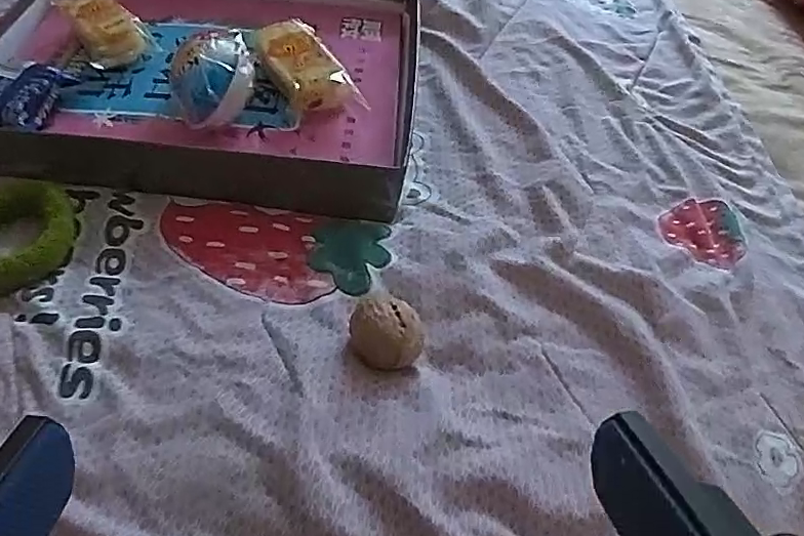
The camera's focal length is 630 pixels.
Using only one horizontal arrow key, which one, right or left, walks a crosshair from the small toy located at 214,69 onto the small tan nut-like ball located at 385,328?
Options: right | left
right
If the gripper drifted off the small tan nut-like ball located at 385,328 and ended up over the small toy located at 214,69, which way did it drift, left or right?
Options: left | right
left
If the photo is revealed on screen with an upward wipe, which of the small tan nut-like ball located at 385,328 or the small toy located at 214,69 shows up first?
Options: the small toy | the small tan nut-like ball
the small tan nut-like ball
